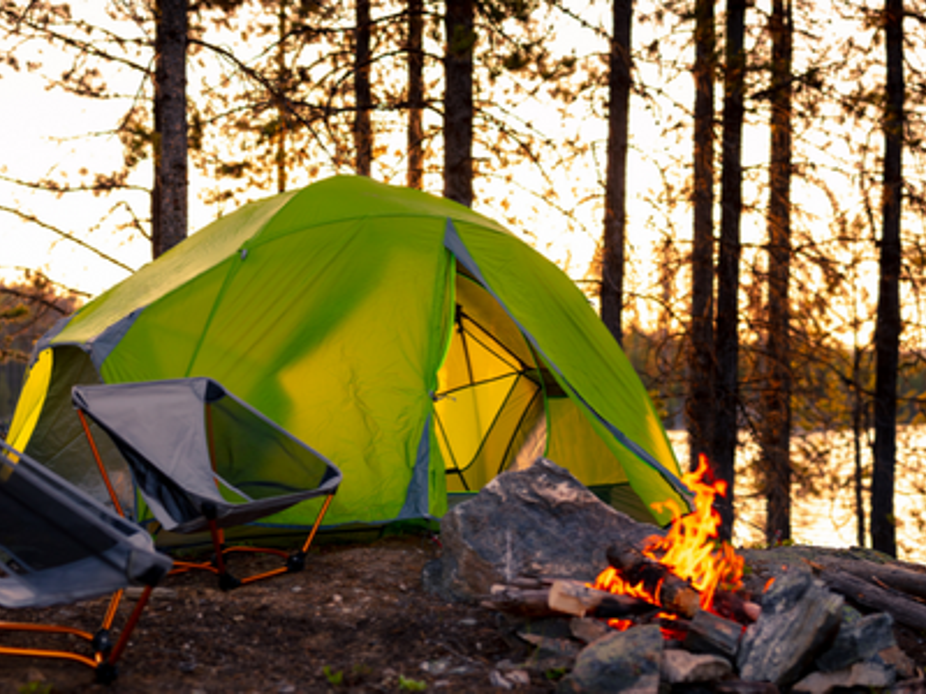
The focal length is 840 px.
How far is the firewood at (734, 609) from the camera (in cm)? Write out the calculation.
Edge pixels: (713, 600), (760, 613)
Actual size ≈ 19.3 cm
Size in the image = √((760 − 713)² + (613 − 600)²) = 49 px
Distance from the camera = focal length × actual size / size in the image = 840 × 19.3 / 49 = 330.9 cm
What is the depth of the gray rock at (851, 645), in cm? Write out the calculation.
Edge pixels: (816, 661), (894, 633)
Actual size ≈ 29.6 cm
Size in the image = √((894 − 816)² + (661 − 633)²) = 83 px
Distance from the camera = focal length × actual size / size in the image = 840 × 29.6 / 83 = 299.6 cm
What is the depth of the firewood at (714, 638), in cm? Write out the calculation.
Edge pixels: (686, 626), (740, 641)
Actual size ≈ 20.5 cm
Size in the image = √((740 − 686)² + (641 − 626)²) = 56 px
Distance from the camera = focal length × actual size / size in the image = 840 × 20.5 / 56 = 307.5 cm
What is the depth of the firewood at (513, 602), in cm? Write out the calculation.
Edge pixels: (481, 600), (548, 604)
Actual size ≈ 26.6 cm
Size in the image = √((548 − 481)² + (604 − 600)²) = 67 px
Distance from the camera = focal length × actual size / size in the image = 840 × 26.6 / 67 = 333.5 cm
